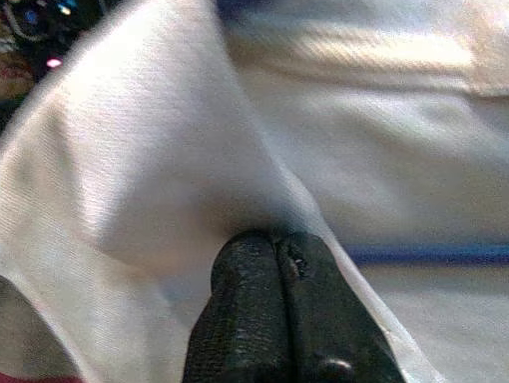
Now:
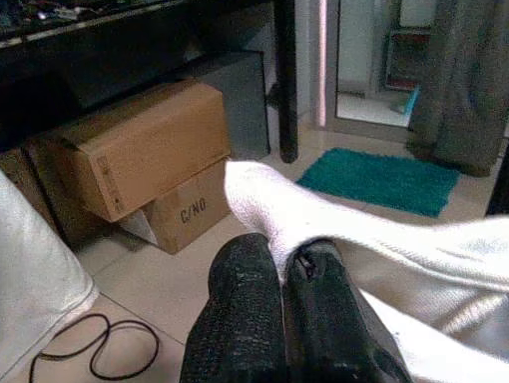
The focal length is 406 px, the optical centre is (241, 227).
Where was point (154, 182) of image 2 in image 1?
hidden
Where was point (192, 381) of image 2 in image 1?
on the gripper
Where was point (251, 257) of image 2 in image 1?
on the gripper
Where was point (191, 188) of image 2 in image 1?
hidden
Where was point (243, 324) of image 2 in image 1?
on the gripper
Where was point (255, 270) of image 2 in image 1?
on the gripper
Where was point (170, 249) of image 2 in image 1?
hidden
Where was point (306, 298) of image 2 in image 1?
on the gripper
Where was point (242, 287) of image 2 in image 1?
on the gripper
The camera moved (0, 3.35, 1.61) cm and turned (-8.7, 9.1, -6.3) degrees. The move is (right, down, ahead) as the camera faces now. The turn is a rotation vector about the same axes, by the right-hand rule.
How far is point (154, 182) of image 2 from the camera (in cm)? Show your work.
Same point in image 1: hidden, so can't triangulate
Estimated depth ~ 111.3 cm
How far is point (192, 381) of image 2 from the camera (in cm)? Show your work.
Same point in image 1: it moves with the camera, so can't triangulate
Estimated depth ~ 6.0 cm
